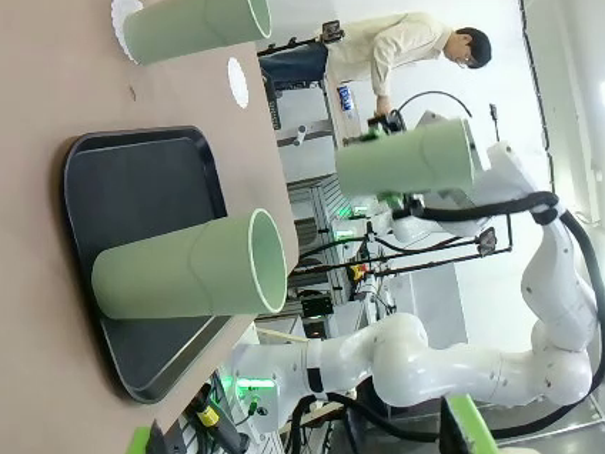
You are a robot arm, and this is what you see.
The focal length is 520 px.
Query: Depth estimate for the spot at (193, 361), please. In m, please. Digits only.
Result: 0.57
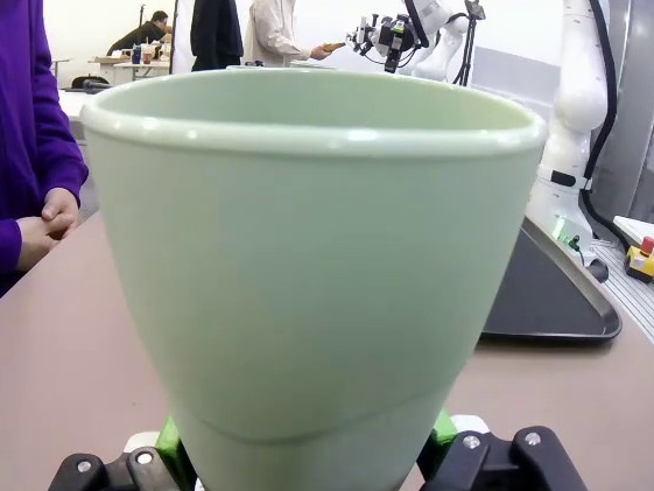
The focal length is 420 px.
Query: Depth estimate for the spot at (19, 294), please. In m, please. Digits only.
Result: 0.27
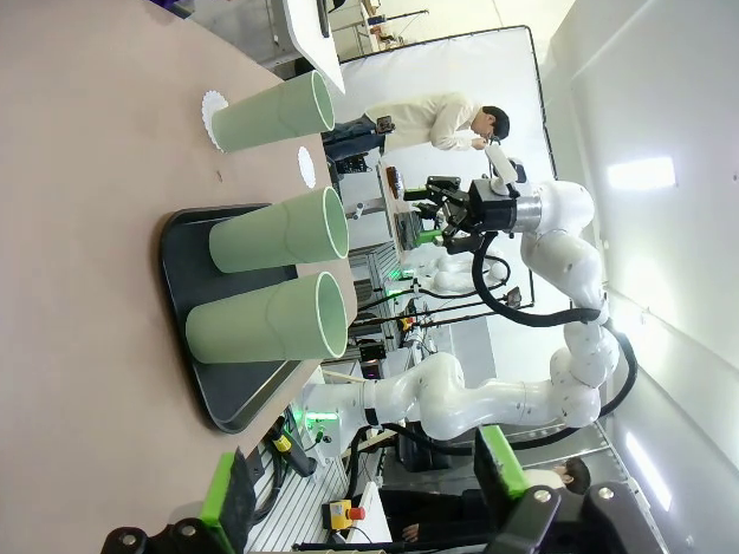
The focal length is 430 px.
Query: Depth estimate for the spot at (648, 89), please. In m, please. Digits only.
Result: 2.37
